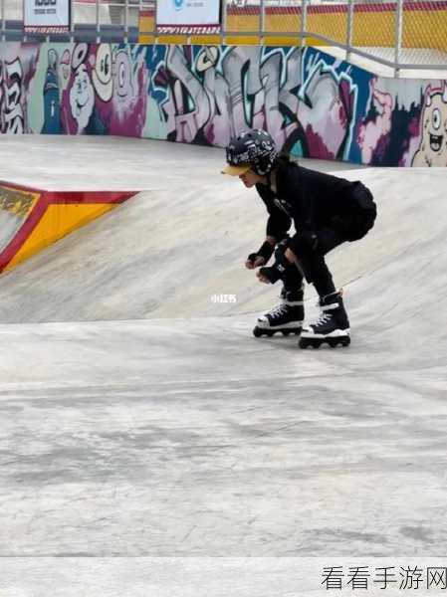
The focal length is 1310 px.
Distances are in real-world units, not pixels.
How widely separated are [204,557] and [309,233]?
11.8ft

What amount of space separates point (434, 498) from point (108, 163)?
45.8 feet

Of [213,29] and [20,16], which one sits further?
[20,16]

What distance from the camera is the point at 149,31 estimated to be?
25.2 metres

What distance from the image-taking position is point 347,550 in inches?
165

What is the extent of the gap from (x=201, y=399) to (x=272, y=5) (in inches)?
578

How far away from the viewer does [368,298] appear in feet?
30.2

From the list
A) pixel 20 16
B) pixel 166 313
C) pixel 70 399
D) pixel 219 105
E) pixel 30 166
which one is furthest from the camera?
pixel 20 16

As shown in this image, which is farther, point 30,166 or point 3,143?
point 3,143

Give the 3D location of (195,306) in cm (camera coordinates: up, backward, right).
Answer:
(-7, -1023, -22)

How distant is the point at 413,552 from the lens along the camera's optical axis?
164 inches

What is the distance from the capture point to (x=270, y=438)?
18.4 ft

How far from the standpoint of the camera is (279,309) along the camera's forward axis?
8141 millimetres

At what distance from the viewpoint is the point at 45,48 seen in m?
26.8

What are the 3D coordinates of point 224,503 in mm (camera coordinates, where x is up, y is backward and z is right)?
(-731, -4672, 4)

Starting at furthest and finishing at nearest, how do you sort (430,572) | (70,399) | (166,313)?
(166,313) → (70,399) → (430,572)

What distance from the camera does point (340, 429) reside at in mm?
5770

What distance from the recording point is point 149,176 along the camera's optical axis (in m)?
16.3

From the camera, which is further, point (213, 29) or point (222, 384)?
point (213, 29)

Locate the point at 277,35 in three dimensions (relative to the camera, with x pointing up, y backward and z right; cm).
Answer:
(396, -1975, 81)

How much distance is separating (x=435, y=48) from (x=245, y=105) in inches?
173

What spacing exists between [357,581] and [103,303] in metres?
7.50

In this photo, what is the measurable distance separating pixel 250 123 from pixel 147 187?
561 cm
